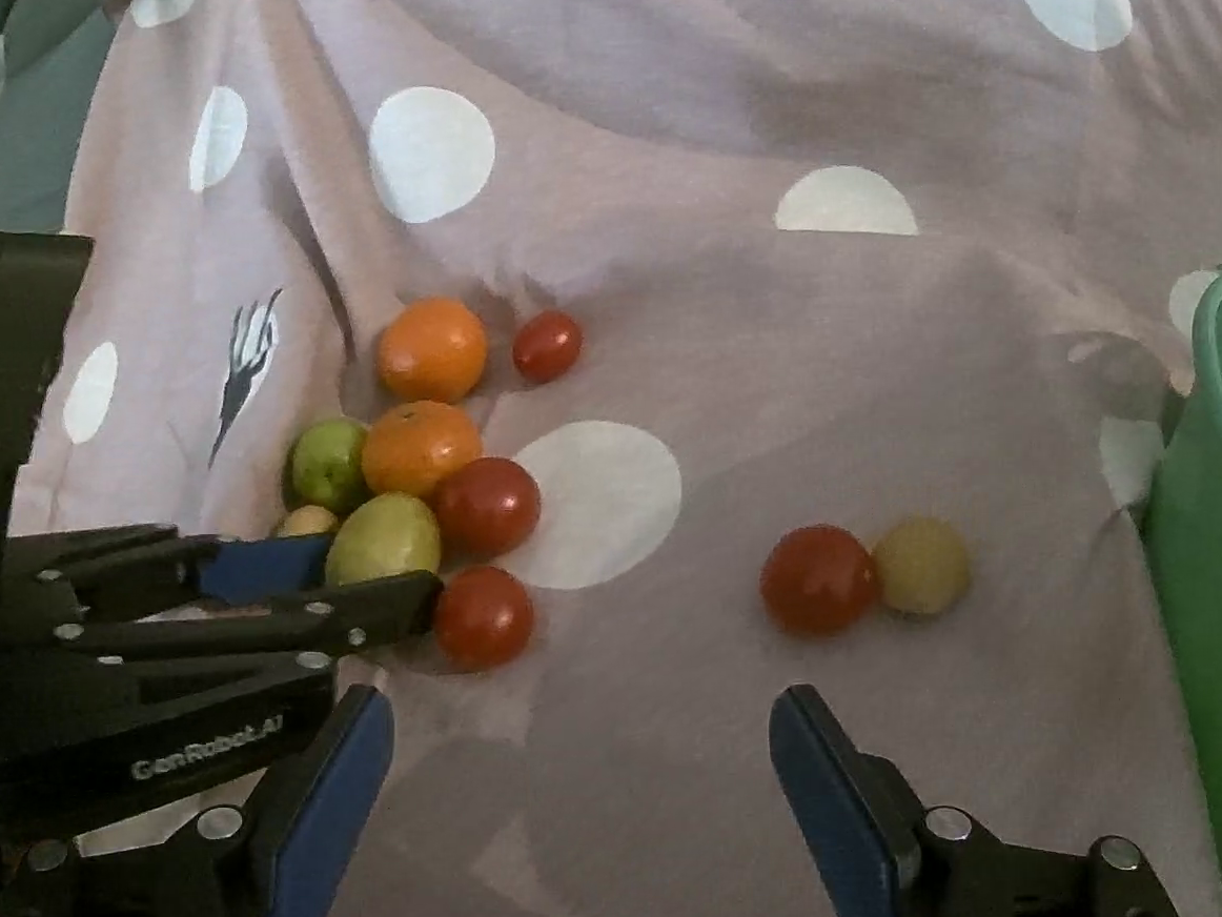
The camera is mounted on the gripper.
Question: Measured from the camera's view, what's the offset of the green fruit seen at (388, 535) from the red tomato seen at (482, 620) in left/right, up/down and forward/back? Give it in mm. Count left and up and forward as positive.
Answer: (30, 22, 15)

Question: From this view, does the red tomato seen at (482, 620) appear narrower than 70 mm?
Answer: yep

